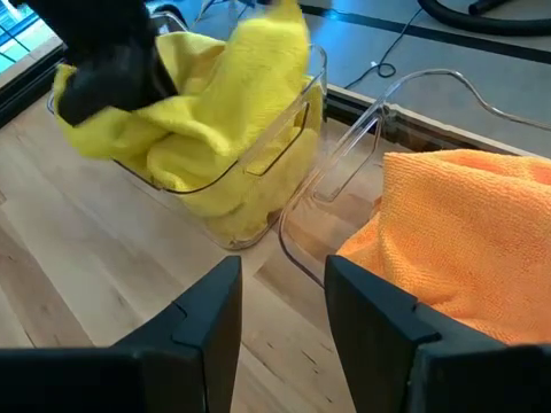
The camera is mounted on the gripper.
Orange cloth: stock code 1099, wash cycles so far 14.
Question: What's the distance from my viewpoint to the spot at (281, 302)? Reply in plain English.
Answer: It's roughly 30.1 cm from the lens.

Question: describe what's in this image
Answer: A black gripper is over a wooden surface with two clear plastic bins, one holding yellow cloth and the other orange cloth, while another dark object reaches onto the yellow cloth.

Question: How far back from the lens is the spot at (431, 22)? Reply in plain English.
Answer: Around 187.5 cm.

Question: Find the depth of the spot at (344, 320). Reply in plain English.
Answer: 8.9 cm from the camera.

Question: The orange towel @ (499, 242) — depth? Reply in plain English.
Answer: Looks like 18.8 cm.

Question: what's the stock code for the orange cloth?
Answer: 1099

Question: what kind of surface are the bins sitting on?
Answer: Light wood tabletop

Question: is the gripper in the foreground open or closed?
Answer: It's open, with a clear gap between the two black fingers.

